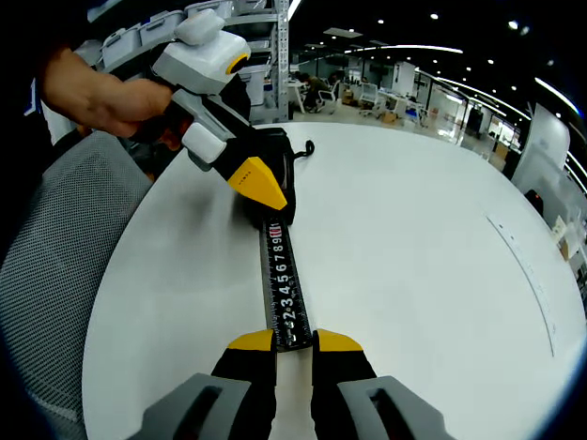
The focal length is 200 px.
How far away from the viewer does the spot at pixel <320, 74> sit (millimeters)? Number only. 4087
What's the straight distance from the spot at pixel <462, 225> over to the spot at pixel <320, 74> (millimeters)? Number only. 5428
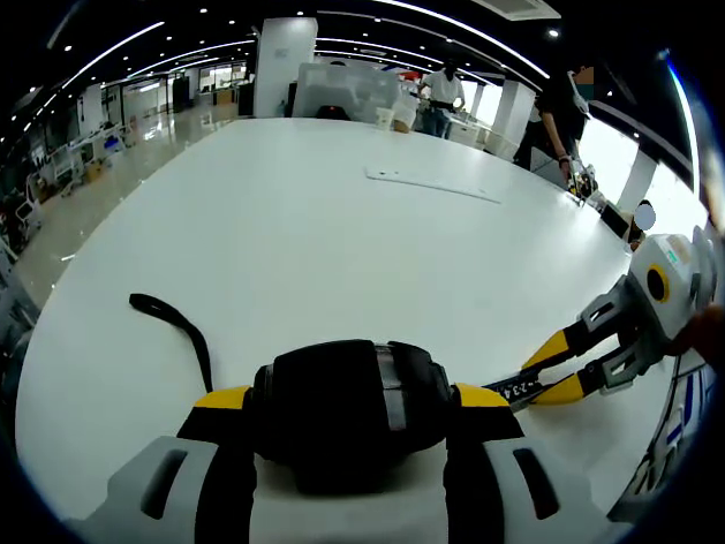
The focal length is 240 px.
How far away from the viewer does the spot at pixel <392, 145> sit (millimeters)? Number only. 617
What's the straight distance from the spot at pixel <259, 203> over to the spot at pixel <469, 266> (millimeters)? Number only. 274
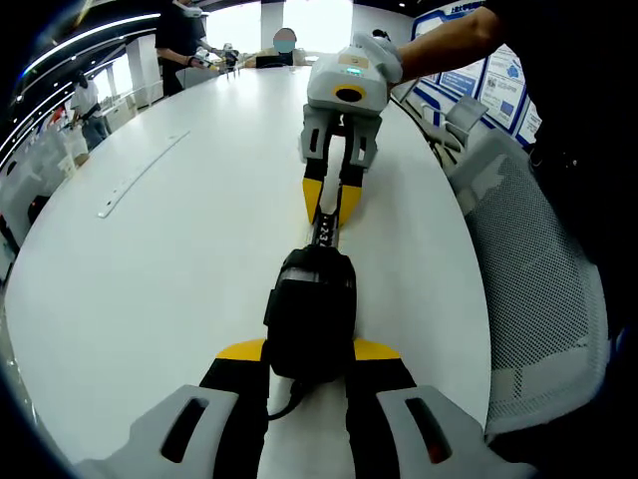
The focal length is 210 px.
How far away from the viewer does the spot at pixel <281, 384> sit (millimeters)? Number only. 138
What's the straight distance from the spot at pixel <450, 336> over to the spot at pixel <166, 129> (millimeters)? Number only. 754
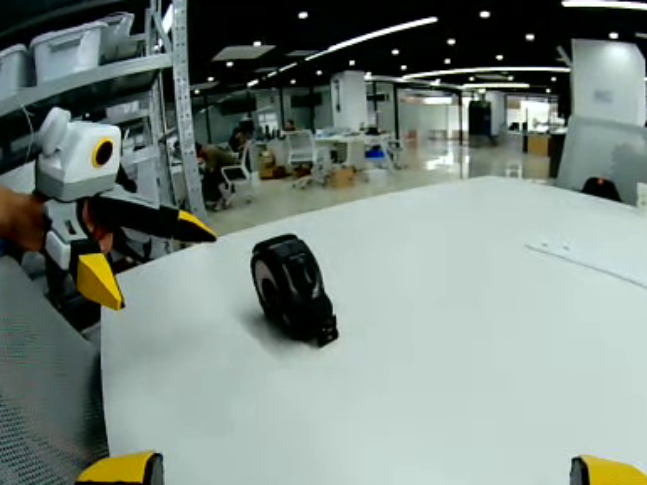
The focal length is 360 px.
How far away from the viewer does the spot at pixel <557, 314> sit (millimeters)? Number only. 297
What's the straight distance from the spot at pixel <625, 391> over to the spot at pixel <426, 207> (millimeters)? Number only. 566
